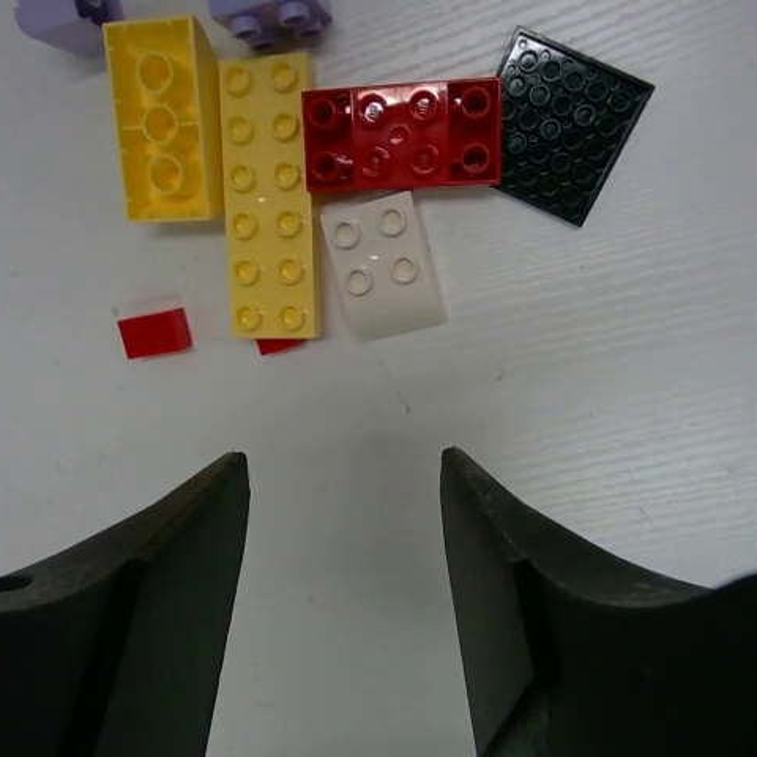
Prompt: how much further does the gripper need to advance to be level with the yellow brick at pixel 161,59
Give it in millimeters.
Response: 129 millimeters.

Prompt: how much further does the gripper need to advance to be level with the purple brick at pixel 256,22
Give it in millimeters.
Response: 123 millimeters.

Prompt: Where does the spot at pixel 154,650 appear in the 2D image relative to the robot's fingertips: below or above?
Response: Below.

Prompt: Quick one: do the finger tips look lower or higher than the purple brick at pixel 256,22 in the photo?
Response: Lower.

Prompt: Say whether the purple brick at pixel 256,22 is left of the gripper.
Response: Yes.

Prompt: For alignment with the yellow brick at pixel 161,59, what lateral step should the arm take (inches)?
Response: Left: 2.4 inches.

